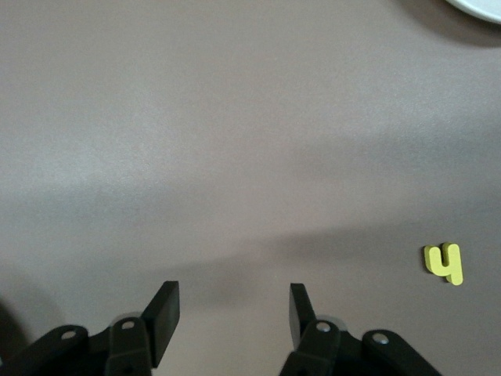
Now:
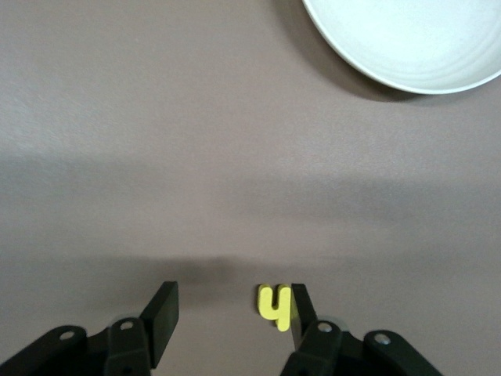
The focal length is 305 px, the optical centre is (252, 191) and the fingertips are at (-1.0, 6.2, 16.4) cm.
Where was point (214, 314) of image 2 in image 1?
[387, 279]
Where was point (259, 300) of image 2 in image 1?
[428, 260]
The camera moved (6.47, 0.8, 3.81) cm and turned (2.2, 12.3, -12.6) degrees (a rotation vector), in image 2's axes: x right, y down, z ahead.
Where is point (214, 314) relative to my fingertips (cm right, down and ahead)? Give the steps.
In image 1: (387, 279)
Lens distortion: small
Corrected for the turn = (387, 279) rotated by (-2.2, -12.3, 12.6) degrees = (294, 305)
Shift in x = 294 - 214 = 80 px
Pixels from centre = 294 - 252 = 42 px
Depth = (focal length * move right - pixels from centre * move ahead) / shift = (305 * 6.47 - 42 * 3.81) / 80 = (1973.35 - 160.02) / 80 = 1813.33 / 80 = 22.7 cm
Right of the camera = (x - centre x) * depth / focal length = (214 - 252) * 22.7 / 305 = -2.8 cm
Down from the camera = (y - centre y) * depth / focal length = (314 - 191) * 22.7 / 305 = 9.2 cm
Offset = (right, down, depth) - fingertips = (-2.8, 9.2, 22.7) - (-1.0, 6.2, 16.4) = (-1.8, 3.0, 6.3) cm
If I closed now, would that point be between the fingertips? no
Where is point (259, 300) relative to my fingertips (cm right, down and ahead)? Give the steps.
In image 1: (428, 260)
Lens distortion: small
Corrected for the turn = (428, 260) rotated by (-2.2, -12.3, 12.6) degrees = (333, 293)
Shift in x = 333 - 259 = 74 px
Pixels from centre = 333 - 252 = 81 px
Depth = (focal length * move right - pixels from centre * move ahead) / shift = (305 * 6.47 - 81 * 3.81) / 74 = (1973.35 - 308.61) / 74 = 1664.74 / 74 = 22.5 cm
Right of the camera = (x - centre x) * depth / focal length = (259 - 252) * 22.5 / 305 = 0.5 cm
Down from the camera = (y - centre y) * depth / focal length = (300 - 191) * 22.5 / 305 = 8.0 cm
Offset = (right, down, depth) - fingertips = (0.5, 8.0, 22.5) - (-1.0, 6.2, 16.4) = (1.5, 1.8, 6.1) cm
If I closed now, would that point be between the fingertips? no
